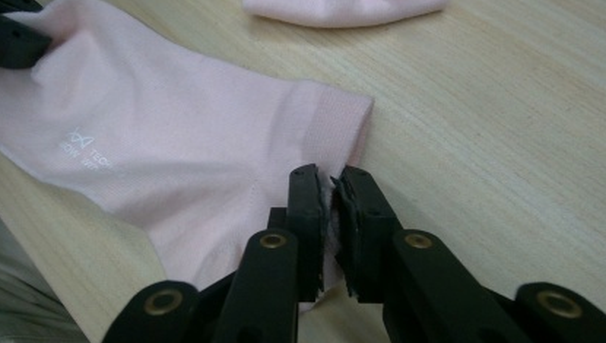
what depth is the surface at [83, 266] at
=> 11.8 centimeters
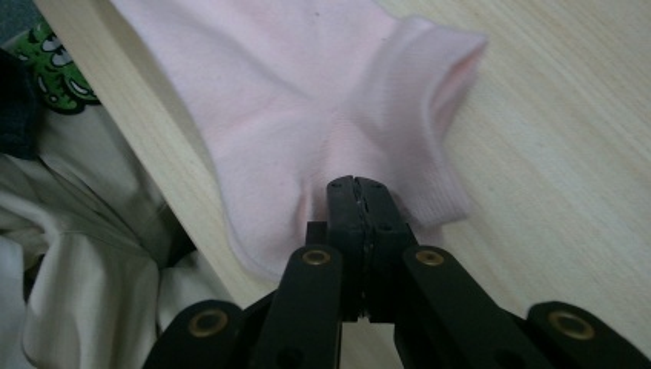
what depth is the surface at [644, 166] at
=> 10.7 centimeters
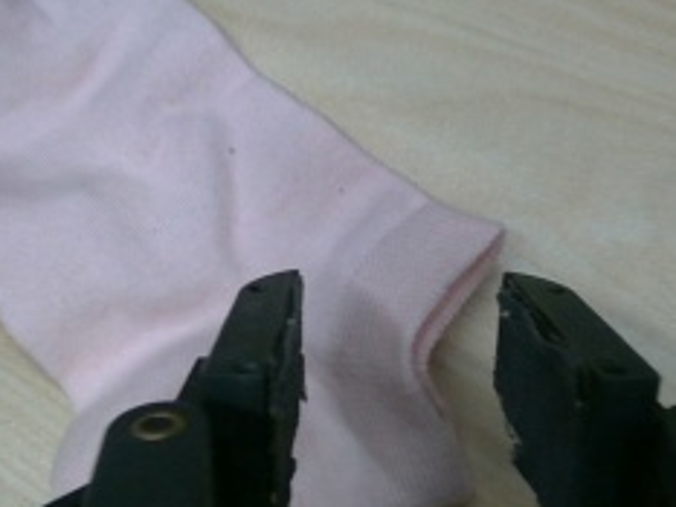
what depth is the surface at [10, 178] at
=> 15.2 centimeters
